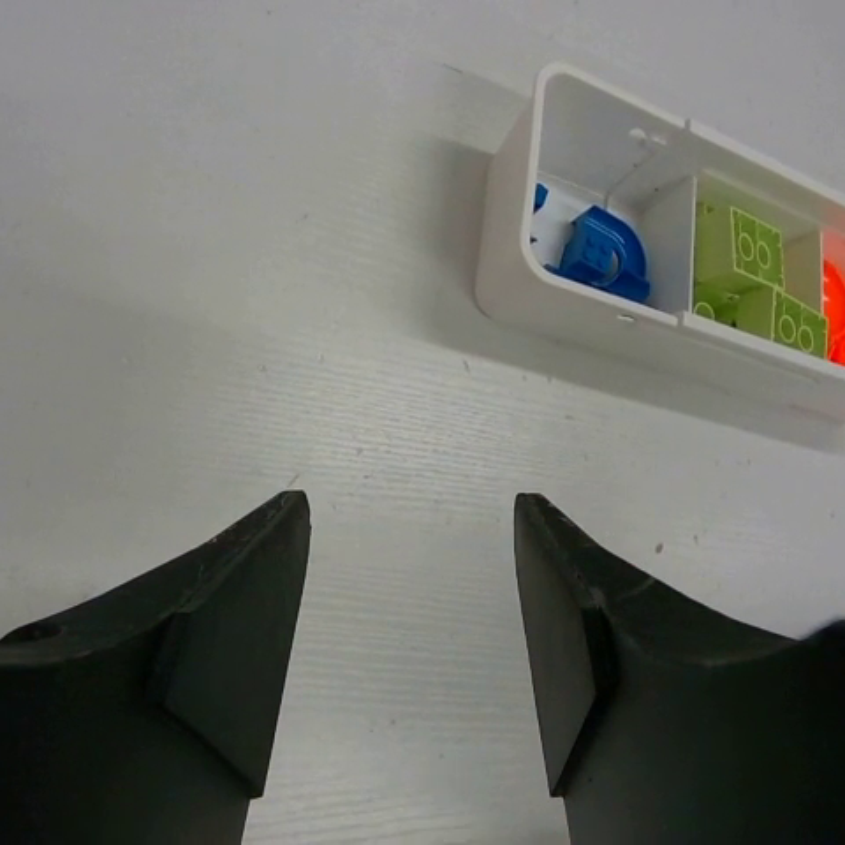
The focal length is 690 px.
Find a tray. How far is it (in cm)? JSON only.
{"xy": [576, 308], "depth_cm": 28.0}
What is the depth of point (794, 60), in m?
0.45
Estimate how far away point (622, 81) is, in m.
0.38
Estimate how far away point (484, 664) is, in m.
0.29
